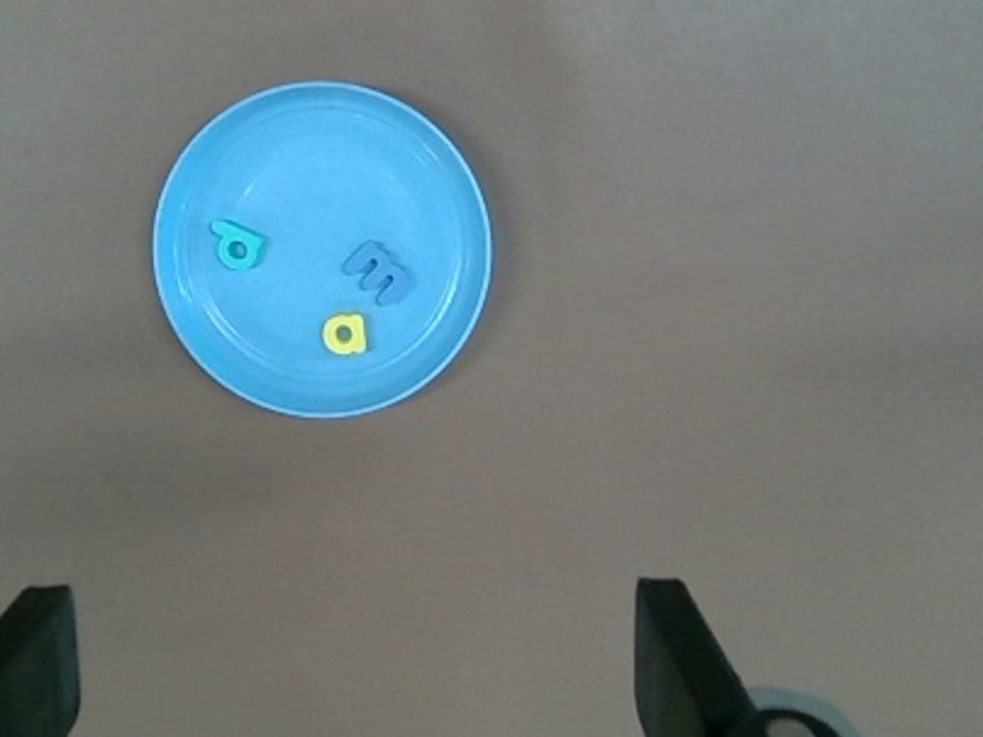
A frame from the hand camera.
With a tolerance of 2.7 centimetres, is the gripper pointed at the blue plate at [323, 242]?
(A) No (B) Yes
A

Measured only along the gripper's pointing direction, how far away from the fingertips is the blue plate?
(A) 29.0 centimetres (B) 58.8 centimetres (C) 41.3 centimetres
C

